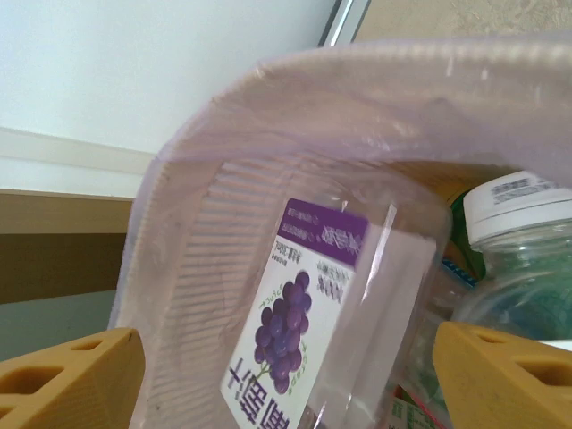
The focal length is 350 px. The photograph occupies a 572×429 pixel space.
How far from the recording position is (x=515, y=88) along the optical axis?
6.2 cm

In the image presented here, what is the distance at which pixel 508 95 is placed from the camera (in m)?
0.064

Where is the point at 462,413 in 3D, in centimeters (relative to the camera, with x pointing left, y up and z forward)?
(-4.2, -4.7, 8.0)

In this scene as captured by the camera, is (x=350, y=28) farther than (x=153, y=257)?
Yes

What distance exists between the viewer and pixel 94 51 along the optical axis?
13.43 inches

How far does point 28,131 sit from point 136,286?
289 millimetres

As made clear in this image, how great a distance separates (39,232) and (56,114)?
0.136 meters

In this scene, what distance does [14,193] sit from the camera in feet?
1.164

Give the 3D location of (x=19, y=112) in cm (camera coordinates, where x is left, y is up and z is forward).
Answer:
(25.0, 9.5, 32.7)

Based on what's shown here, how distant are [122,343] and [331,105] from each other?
0.081 metres

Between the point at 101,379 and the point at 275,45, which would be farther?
the point at 275,45

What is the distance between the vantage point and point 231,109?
4.36 inches

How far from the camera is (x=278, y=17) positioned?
17.87 inches

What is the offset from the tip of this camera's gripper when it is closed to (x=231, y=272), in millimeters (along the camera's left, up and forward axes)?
(27, 4, 84)

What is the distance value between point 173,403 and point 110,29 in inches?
13.45

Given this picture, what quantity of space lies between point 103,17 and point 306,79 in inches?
13.25

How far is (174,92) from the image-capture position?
1.369 feet

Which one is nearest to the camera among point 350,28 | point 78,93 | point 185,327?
point 185,327

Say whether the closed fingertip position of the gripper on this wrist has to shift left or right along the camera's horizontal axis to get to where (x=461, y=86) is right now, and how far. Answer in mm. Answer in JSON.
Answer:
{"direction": "right", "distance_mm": 34}

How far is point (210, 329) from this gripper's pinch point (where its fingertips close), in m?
0.101

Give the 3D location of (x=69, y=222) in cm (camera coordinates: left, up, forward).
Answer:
(25.2, -1.3, 40.9)

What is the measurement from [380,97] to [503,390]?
0.217ft

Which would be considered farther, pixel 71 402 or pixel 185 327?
pixel 185 327

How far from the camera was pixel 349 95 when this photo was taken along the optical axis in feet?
0.289

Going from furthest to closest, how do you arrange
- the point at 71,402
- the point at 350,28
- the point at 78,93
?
the point at 350,28 → the point at 78,93 → the point at 71,402

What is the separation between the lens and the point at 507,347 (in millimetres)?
74

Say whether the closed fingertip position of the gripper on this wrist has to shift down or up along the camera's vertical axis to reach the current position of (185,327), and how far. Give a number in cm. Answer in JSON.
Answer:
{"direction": "down", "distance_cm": 2.3}
